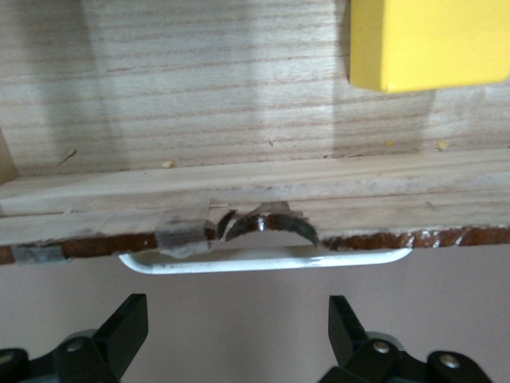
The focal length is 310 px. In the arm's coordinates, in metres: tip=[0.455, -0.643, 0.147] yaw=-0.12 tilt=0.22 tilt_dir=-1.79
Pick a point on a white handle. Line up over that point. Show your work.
White handle: pixel (266, 260)
Going straight down, the gripper lands at: (244, 256)
Error right in the picture ≈ 0.015 m
Error up in the picture ≈ -0.003 m
Picture right, in the arm's axes = (cos(yaw), sin(yaw)) = (cos(-0.12), sin(-0.12)) = (0.993, -0.120)
Picture up, in the arm's axes = (-sin(yaw), cos(yaw)) = (0.120, 0.993)
Move = error right × picture right + error up × picture up = 0.015 × (0.993, -0.120) + (-0.003) × (0.120, 0.993) = (0.015, -0.005) m
Goal = tip + move = (0.455, -0.643) + (0.015, -0.005) = (0.470, -0.648) m
Length of the move = √(0.015² + (-0.005)²) = 0.016 m
Already lined up (within 0.02 m)? 0.016 < 0.02, so yes
